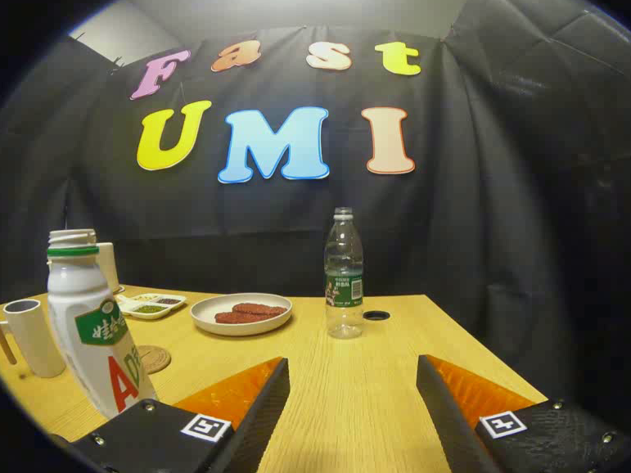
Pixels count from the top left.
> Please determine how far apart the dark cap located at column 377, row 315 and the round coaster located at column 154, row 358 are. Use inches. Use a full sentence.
Taking depth into account, the dark cap located at column 377, row 315 and the round coaster located at column 154, row 358 are 15.8 inches apart.
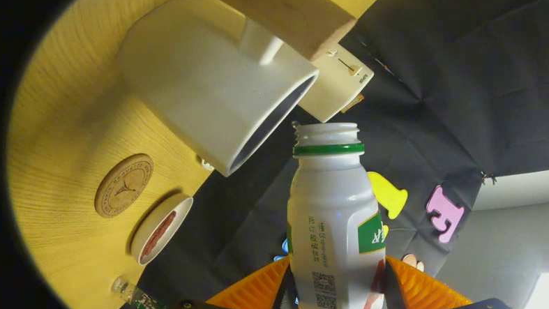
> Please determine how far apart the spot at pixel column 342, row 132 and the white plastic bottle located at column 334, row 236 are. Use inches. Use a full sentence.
Taking depth into account, the spot at pixel column 342, row 132 and the white plastic bottle located at column 334, row 236 are 2.1 inches apart.
